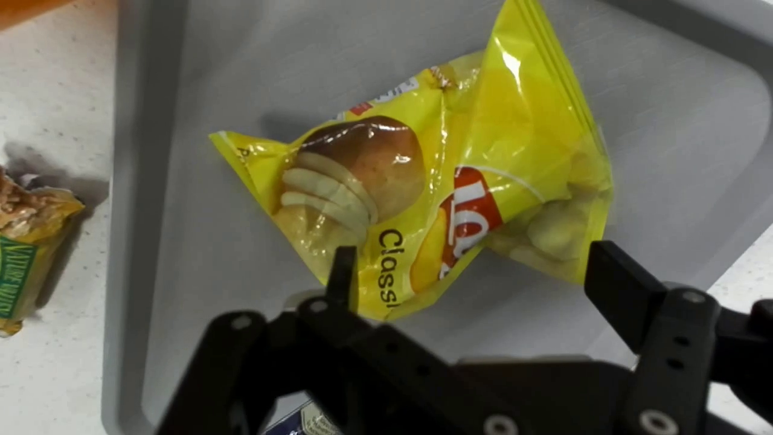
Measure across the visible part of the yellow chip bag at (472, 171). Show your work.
Physical span ≈ 12.1 cm
Edge pixels: (297, 251), (591, 117)
Apparent span = √((591 − 297)² + (251 − 117)²) = 323 px
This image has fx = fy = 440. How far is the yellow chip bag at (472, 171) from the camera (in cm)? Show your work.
Depth = focal length × physical span ÷ apparent span = 440 × 12.1 ÷ 323 = 16.5 cm
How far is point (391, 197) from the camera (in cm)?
17.0
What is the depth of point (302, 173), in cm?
16.9
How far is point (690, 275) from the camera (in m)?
0.235
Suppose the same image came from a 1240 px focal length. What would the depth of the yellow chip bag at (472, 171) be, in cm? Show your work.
Depth = focal length × physical span ÷ apparent span = 1240 × 12.1 ÷ 323 = 46.5 cm
